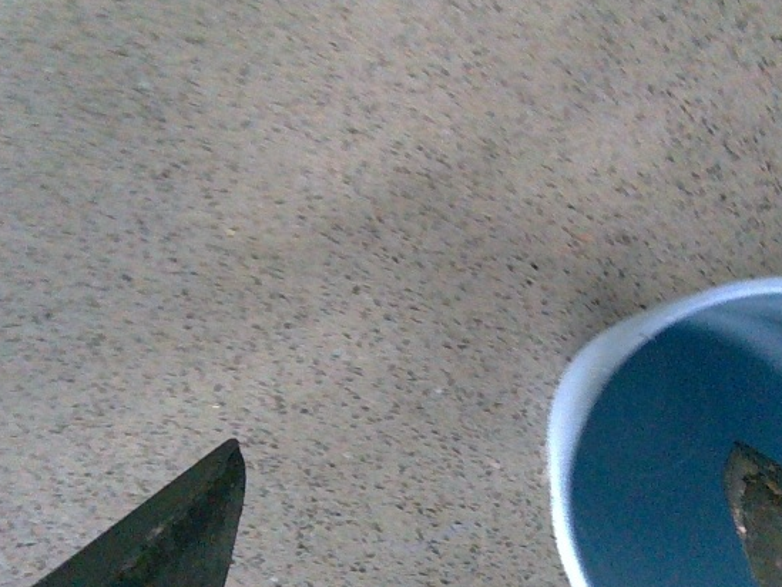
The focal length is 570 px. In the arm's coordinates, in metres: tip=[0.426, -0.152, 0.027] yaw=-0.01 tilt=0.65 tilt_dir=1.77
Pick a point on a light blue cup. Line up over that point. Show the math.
Light blue cup: pixel (767, 362)
Going straight down, the gripper lands at: (493, 431)
Offset right in the image ≈ 0.075 m
Offset up in the image ≈ 0.023 m
Image right, in the arm's axes = (cos(yaw), sin(yaw)) = (cos(-0.01), sin(-0.01)) = (1.000, -0.010)
Image up, in the arm's axes = (-sin(yaw), cos(yaw)) = (0.010, 1.000)
Move = offset right × image right + offset up × image up = 0.075 × (1.000, -0.010) + 0.023 × (0.010, 1.000) = (0.075, 0.022) m
Target = tip + move = (0.426, -0.152) + (0.075, 0.022) = (0.501, -0.130) m
Distance to move = √(0.075² + 0.022²) = 0.078 m
Lined up to begin with (within 0.02 m)? 0.078 ≥ 0.02, so no
